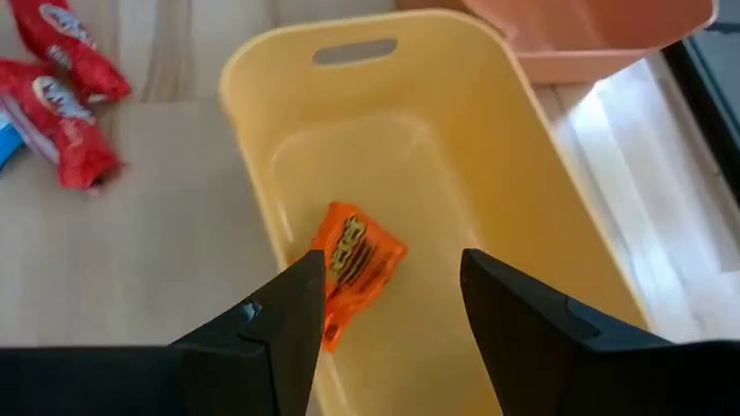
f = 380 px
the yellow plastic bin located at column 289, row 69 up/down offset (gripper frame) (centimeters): 5.3 up
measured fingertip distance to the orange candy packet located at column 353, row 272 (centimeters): 9.2
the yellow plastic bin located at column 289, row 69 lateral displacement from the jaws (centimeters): 4.9 left
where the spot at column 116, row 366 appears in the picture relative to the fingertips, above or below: below
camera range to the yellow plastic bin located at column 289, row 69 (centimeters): 18.3
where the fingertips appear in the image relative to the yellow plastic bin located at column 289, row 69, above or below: below
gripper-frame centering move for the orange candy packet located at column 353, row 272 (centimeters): 1.8 left, 4.6 down
